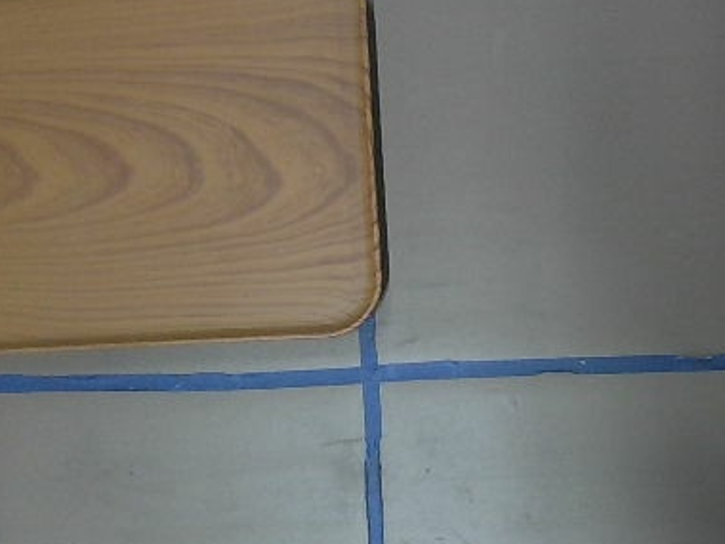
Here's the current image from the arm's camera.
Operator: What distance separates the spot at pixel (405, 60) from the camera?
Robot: 52.1 cm
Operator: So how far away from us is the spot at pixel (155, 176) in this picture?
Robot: 54.5 cm
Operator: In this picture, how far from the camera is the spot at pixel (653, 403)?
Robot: 48.7 cm
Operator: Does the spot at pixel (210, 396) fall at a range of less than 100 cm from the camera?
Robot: yes
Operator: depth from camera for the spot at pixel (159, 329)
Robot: 54.2 cm
